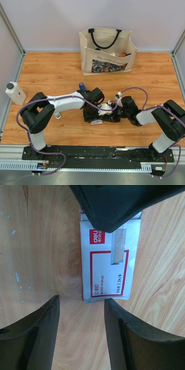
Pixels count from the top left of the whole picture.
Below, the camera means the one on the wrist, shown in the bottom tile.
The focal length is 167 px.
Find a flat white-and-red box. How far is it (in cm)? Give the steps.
Pixel: (108, 268)
Endpoints: (81, 255), (136, 257)
Size in pixels = sqrt((136 - 81)^2 + (257 - 255)^2) = 55 px
Physical size: about 3.8 cm
Depth = focal length * physical size / size in pixels = 167 * 3.8 / 55 = 11.5 cm
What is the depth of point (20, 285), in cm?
14.2
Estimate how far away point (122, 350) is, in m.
0.08
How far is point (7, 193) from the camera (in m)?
0.10
